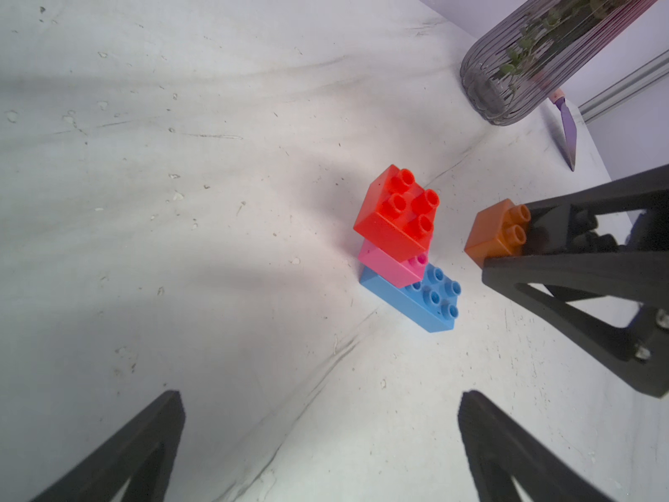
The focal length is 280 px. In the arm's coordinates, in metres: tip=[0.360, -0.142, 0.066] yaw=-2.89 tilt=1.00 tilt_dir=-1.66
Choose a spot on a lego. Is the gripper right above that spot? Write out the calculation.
Lego: pixel (394, 222)
Going straight down, the gripper lands at: (278, 402)
Error right in the image ≈ 0.029 m
Error up in the image ≈ 0.070 m
Image right, in the arm's axes = (cos(yaw), sin(yaw)) = (cos(-2.89), sin(-2.89)) = (-0.969, -0.249)
Image up, in the arm's axes = (-sin(yaw), cos(yaw)) = (0.249, -0.969)
Move = error right × image right + error up × image up = 0.029 × (-0.969, -0.249) + 0.070 × (0.249, -0.969) = (-0.011, -0.075) m
Goal = tip + move = (0.360, -0.142) + (-0.011, -0.075) = (0.349, -0.217) m
Distance to move = √((-0.011)² + (-0.075)²) = 0.076 m
Lined up (within 0.02 m)? 0.076 ≥ 0.02, so no
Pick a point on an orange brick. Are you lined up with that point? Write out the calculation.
Orange brick: pixel (497, 237)
Going straight down, the gripper lands at: (278, 402)
Error right in the image ≈ 0.081 m
Error up in the image ≈ 0.068 m
Image right, in the arm's axes = (cos(yaw), sin(yaw)) = (cos(-2.89), sin(-2.89)) = (-0.969, -0.249)
Image up, in the arm's axes = (-sin(yaw), cos(yaw)) = (0.249, -0.969)
Move = error right × image right + error up × image up = 0.081 × (-0.969, -0.249) + 0.068 × (0.249, -0.969) = (-0.062, -0.086) m
Goal = tip + move = (0.360, -0.142) + (-0.062, -0.086) = (0.298, -0.228) m
Distance to move = √((-0.062)² + (-0.086)²) = 0.106 m
Lined up (within 0.02 m)? 0.106 ≥ 0.02, so no
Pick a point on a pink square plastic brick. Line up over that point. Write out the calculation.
Pink square plastic brick: pixel (402, 274)
Going straight down, the gripper lands at: (278, 402)
Error right in the image ≈ 0.054 m
Error up in the image ≈ 0.058 m
Image right, in the arm's axes = (cos(yaw), sin(yaw)) = (cos(-2.89), sin(-2.89)) = (-0.969, -0.249)
Image up, in the arm's axes = (-sin(yaw), cos(yaw)) = (0.249, -0.969)
Move = error right × image right + error up × image up = 0.054 × (-0.969, -0.249) + 0.058 × (0.249, -0.969) = (-0.038, -0.070) m
Goal = tip + move = (0.360, -0.142) + (-0.038, -0.070) = (0.322, -0.212) m
Distance to move = √((-0.038)² + (-0.070)²) = 0.080 m
Lined up before moving (within 0.02 m)? 0.080 ≥ 0.02, so no
